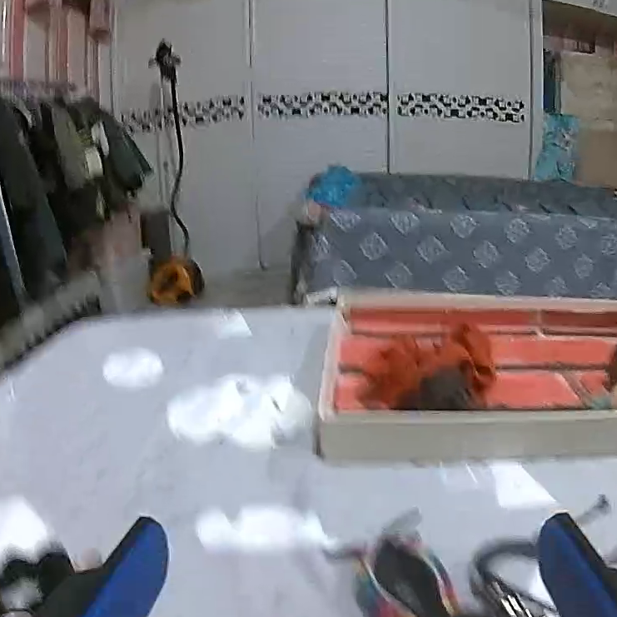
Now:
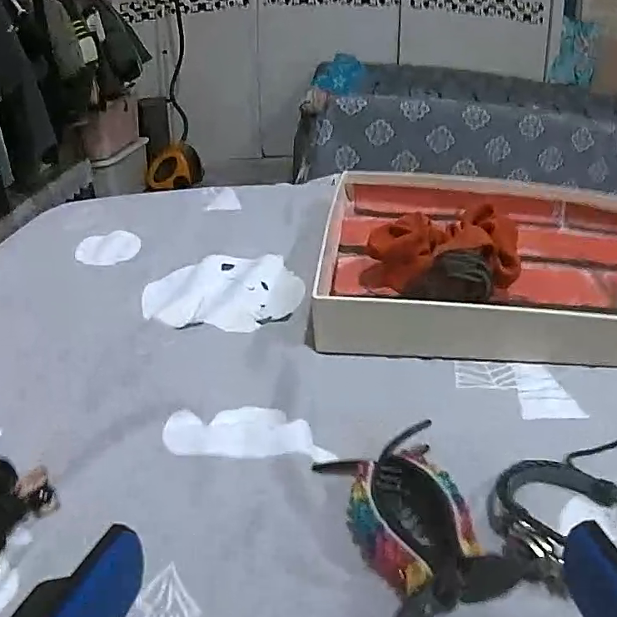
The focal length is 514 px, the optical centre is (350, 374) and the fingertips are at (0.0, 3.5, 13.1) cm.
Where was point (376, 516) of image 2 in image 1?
[377, 588]
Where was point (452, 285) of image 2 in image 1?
[436, 399]
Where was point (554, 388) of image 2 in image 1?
[527, 479]
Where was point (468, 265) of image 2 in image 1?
[449, 382]
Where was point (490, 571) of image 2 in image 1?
out of view
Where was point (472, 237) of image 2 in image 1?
[454, 354]
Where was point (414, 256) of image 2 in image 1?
[403, 374]
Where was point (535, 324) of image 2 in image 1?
[511, 425]
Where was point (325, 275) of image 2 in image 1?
[327, 393]
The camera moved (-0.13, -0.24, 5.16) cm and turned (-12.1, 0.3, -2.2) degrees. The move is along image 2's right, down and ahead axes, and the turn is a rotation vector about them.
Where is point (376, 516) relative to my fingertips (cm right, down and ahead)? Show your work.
In image 1: (377, 588)
Lens distortion: too large to triangulate
Estimated depth ≈ 17.1 cm
Right of the camera = (x - centre x) * depth / focal length = (376 - 350) * 17.1 / 514 = 0.9 cm
Down from the camera = (y - centre y) * depth / focal length = (516 - 374) * 17.1 / 514 = 4.7 cm
Offset = (right, down, depth) - fingertips = (0.9, 4.7, 17.1) - (0.0, 3.5, 13.1) = (0.9, 1.2, 4.0) cm
Would closing now pinch that exact spot? no
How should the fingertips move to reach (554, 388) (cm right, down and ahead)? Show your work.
In image 1: (527, 479)
Lens distortion: small
Corrected for the turn = (527, 479) rotated by (12.1, -0.3, 2.2) degrees = (518, 375)
Shift in x = 518 - 554 = -36 px
Pixels from centre = 518 - 350 = 168 px
Depth = (focal length * move right - pixels from centre * move ahead) / shift = (514 * (-0.13) - 168 * 5.16) / (-36) = (-66.82 - 866.88) / (-36) = -933.7 / (-36) = 25.9 cm
Right of the camera ≈ 10.9 cm
Down from the camera ≈ 0.7 cm
Offset = (right, down, depth) - fingertips = (10.9, 0.7, 25.9) - (0.0, 3.5, 13.1) = (10.9, -2.8, 12.8) cm
Would closing now pinch that exact spot? no
